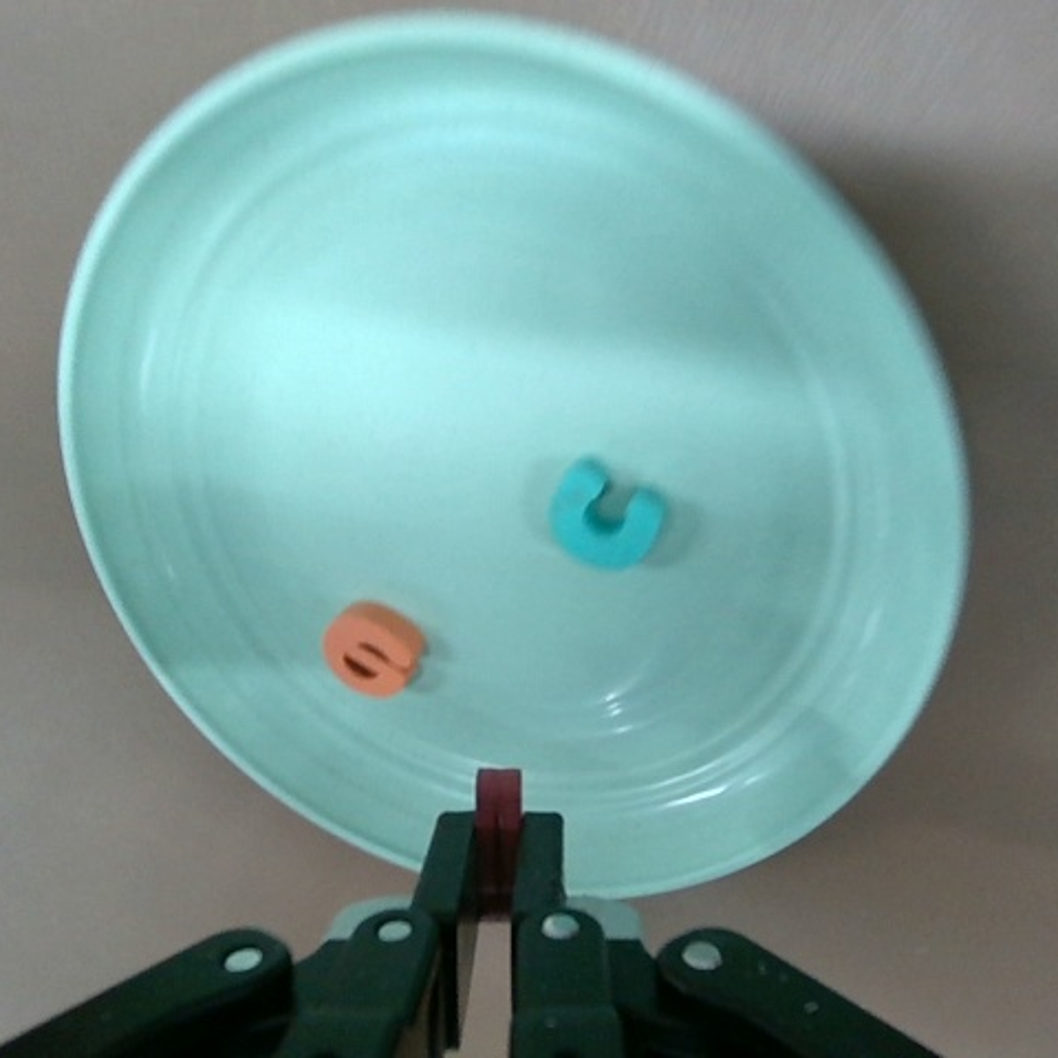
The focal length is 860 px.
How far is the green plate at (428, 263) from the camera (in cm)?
17.6
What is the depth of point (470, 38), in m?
0.141
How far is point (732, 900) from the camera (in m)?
0.236
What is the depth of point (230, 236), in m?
0.177
